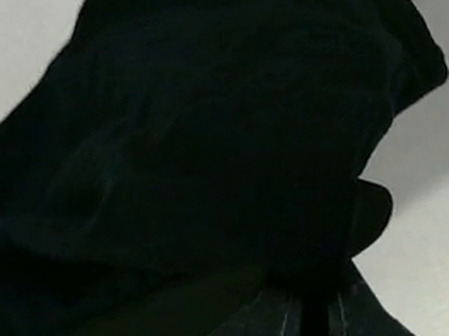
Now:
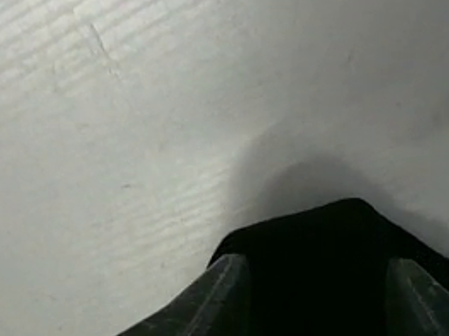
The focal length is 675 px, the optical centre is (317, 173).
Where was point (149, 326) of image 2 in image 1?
on the gripper
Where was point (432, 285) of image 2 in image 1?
on the gripper
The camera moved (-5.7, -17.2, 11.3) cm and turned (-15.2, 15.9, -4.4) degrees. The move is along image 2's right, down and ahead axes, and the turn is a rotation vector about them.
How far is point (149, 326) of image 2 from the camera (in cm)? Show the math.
Same point in image 1: it moves with the camera, so can't triangulate
Depth by eye ≈ 9.9 cm
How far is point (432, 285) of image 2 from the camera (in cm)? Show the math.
Same point in image 1: it moves with the camera, so can't triangulate
Depth by eye ≈ 11.9 cm
